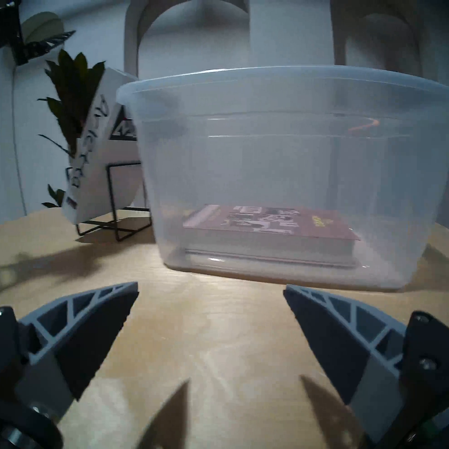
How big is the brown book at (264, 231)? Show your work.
True size ≈ 20.8 cm
Edge pixels: (182, 225), (358, 239)
Apparent size = √((358 − 182)² + (239 − 225)²) = 177 px
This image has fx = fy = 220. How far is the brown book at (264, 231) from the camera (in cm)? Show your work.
Distance = focal length × true size ÷ apparent size = 220 × 20.8 ÷ 177 = 25.9 cm
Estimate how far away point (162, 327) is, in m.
0.20
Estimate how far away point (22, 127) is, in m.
1.66
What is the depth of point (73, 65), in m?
1.01
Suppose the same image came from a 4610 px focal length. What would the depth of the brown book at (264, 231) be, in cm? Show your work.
Distance = focal length × true size ÷ apparent size = 4610 × 20.8 ÷ 177 = 541.7 cm
